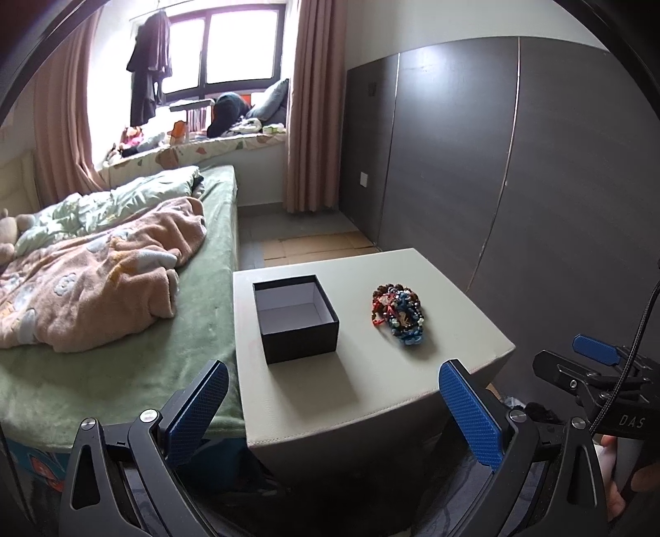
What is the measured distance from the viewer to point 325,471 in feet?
1.348

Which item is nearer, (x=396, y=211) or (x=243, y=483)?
(x=243, y=483)

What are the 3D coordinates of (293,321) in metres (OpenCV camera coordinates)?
(-0.063, 0.055, 0.404)

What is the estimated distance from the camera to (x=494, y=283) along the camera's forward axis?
746 millimetres

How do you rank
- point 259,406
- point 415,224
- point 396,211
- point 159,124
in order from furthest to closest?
point 159,124, point 396,211, point 415,224, point 259,406

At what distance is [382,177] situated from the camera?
52.51 inches

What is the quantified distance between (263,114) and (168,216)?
5.252 ft

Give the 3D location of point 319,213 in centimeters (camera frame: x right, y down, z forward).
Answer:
(-9.6, -58.5, 197.0)

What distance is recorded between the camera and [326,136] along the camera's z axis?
1596 millimetres

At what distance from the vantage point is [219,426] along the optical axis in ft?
0.811

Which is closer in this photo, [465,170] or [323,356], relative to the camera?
[323,356]

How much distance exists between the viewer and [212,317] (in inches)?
15.68

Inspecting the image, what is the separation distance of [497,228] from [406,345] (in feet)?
2.001

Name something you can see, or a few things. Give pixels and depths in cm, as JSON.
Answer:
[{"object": "counter", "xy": [371, 379], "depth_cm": 32.0}, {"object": "open black box", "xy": [295, 318], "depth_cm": 40.8}, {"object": "bed", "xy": [125, 342], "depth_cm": 32.1}]

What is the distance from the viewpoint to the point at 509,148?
22.04 inches

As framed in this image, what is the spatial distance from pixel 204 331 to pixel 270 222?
155.8 cm

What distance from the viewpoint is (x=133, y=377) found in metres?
0.276

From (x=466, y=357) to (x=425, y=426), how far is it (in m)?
0.167
